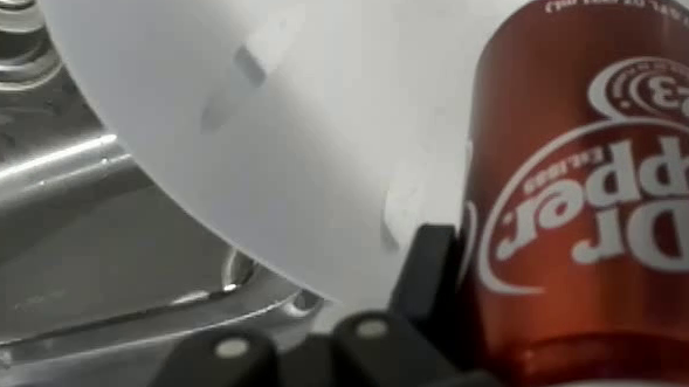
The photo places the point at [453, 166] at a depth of 24.9 cm.
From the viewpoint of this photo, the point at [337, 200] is 23.6 cm away.
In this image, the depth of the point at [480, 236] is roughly 14.7 cm.
